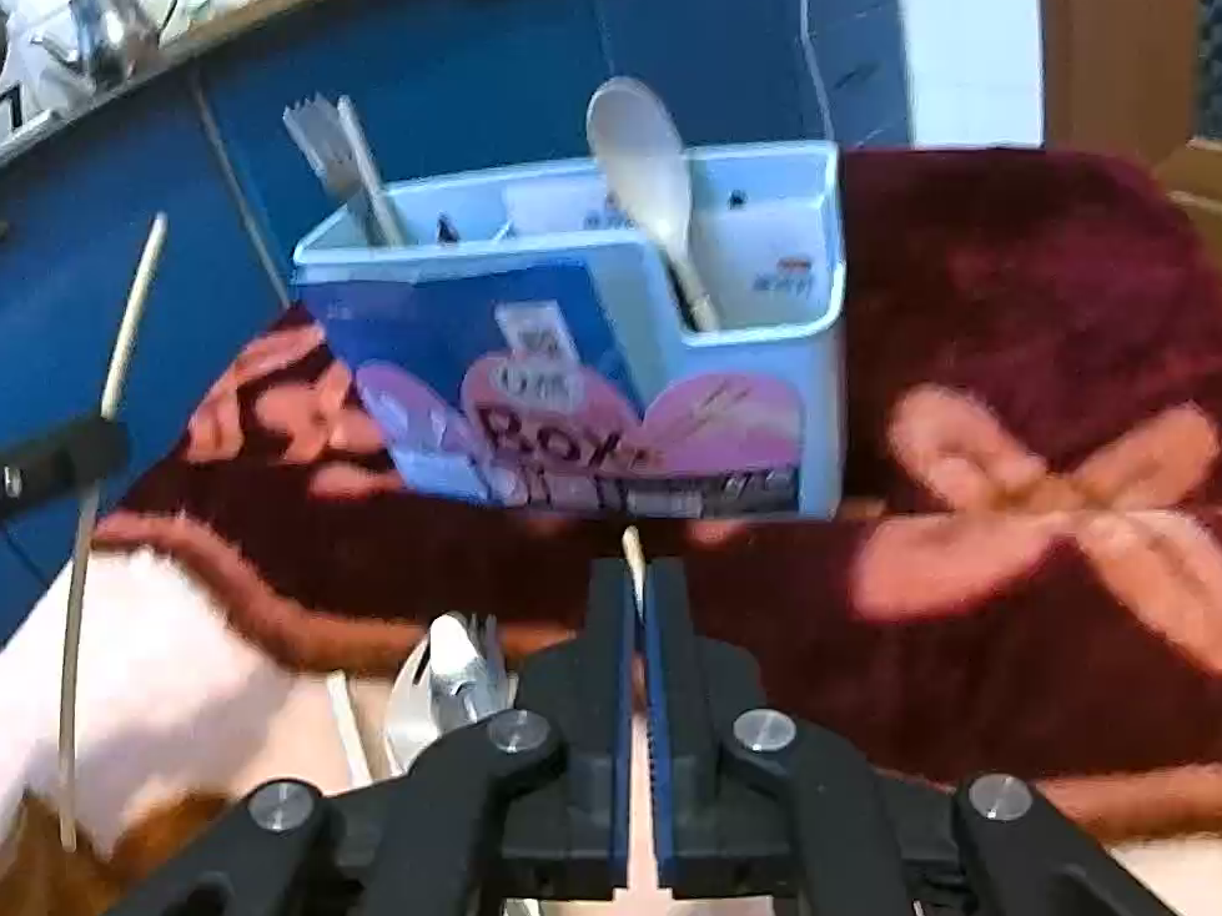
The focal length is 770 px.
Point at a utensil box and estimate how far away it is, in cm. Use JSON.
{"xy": [526, 362], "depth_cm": 23.6}
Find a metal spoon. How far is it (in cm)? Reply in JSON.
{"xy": [637, 149], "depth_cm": 25.1}
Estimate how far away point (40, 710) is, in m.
0.25
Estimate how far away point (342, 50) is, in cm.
65.8
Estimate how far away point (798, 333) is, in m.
0.22
